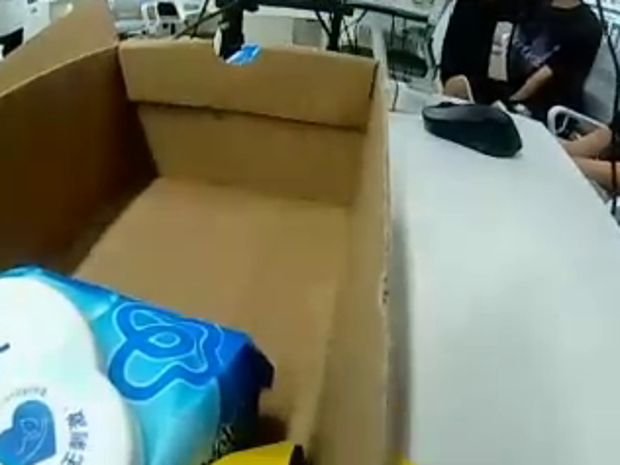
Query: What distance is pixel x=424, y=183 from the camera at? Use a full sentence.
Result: Pixel x=424, y=183 has a depth from the camera of 28.6cm.
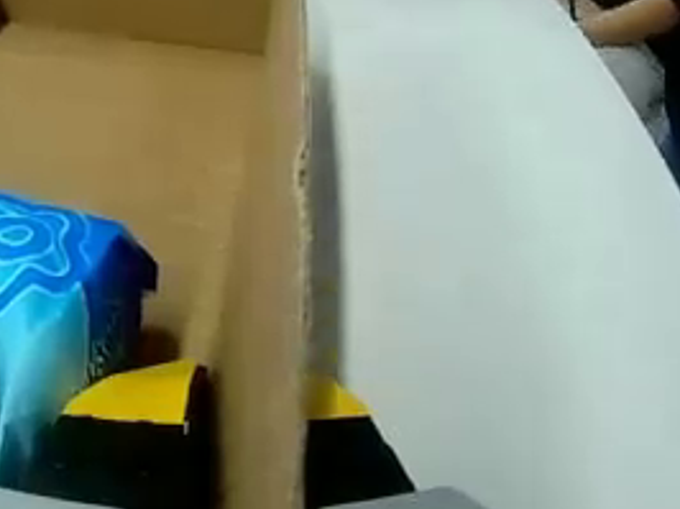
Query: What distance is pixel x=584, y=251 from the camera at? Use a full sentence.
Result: Pixel x=584, y=251 has a depth from the camera of 20.4cm.
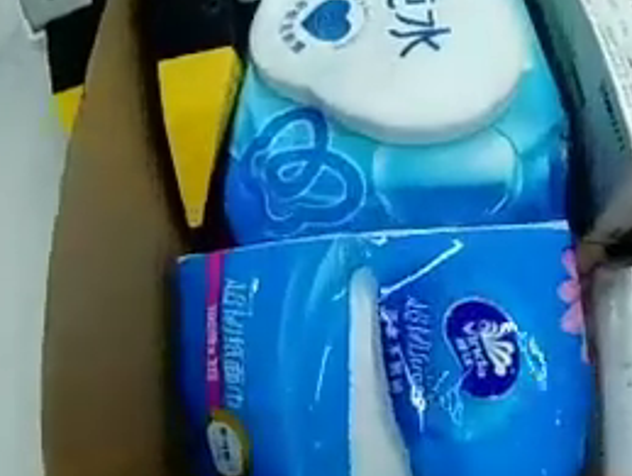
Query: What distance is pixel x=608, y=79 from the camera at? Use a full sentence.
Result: Pixel x=608, y=79 has a depth from the camera of 10.5cm.
